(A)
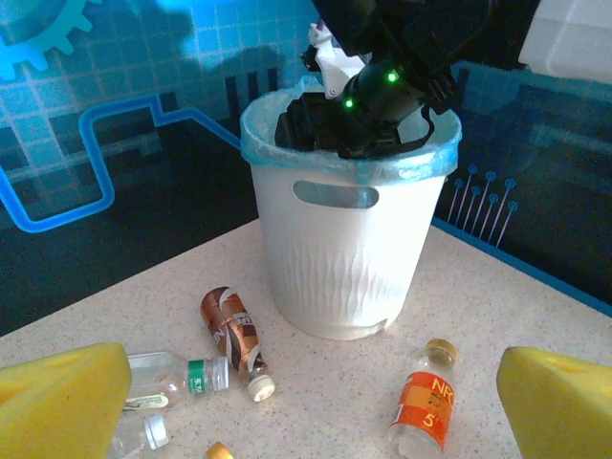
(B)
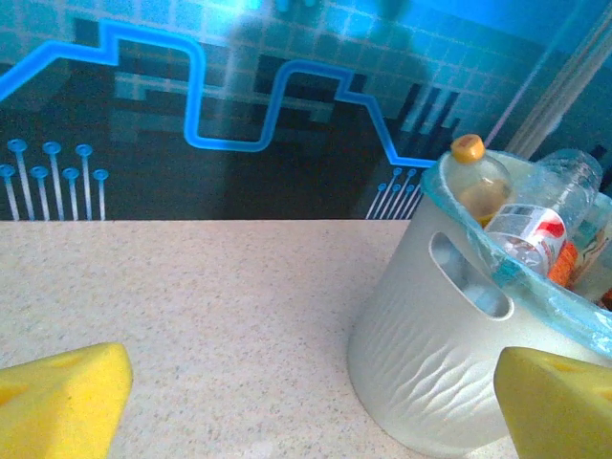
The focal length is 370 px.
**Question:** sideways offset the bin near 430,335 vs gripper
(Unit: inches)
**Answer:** Taken left-right from the claw, the bin near 430,335 is located 4.4 inches to the right.

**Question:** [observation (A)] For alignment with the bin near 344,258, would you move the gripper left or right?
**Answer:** Relative to the gripper, the bin near 344,258 is on the right.

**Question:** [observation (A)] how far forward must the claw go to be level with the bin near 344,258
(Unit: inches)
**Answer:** The approach-axis offset between the TCP and the bin near 344,258 is 13.0 inches.

